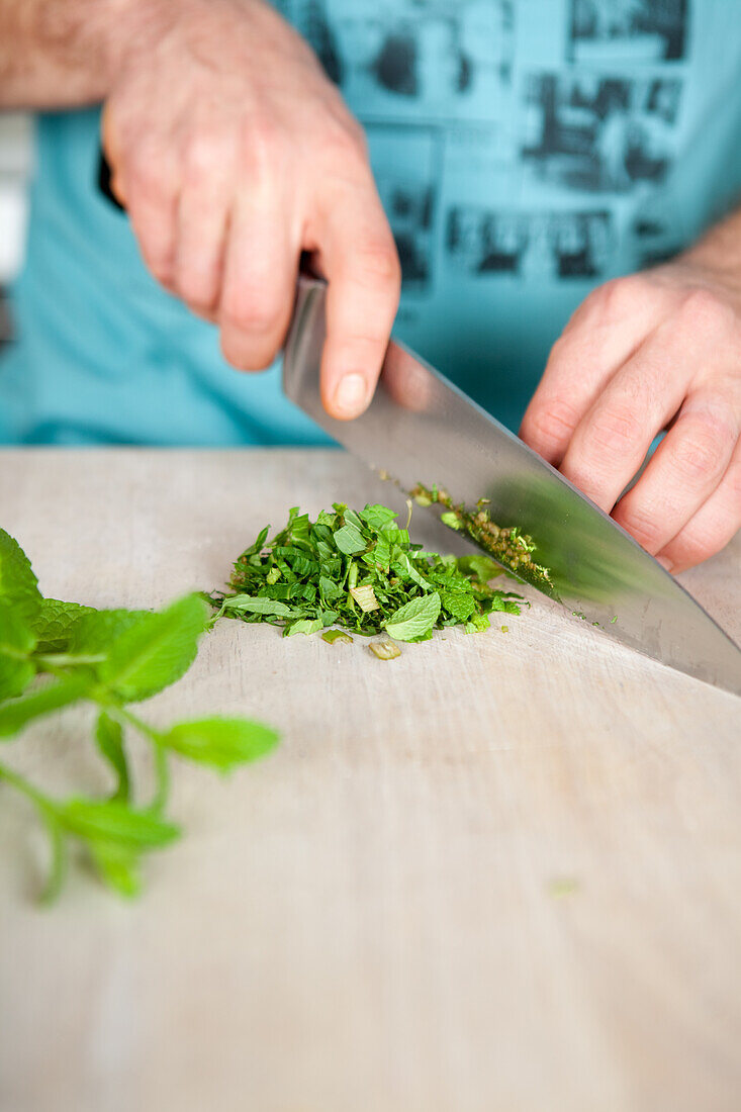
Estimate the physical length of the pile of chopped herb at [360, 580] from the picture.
Roughly 8.9 centimetres

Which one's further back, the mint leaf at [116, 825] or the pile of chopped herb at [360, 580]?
The pile of chopped herb

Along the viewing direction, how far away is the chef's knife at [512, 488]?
Roughly 43.8 centimetres

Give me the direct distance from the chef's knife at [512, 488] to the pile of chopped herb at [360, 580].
Roughly 5.8 centimetres

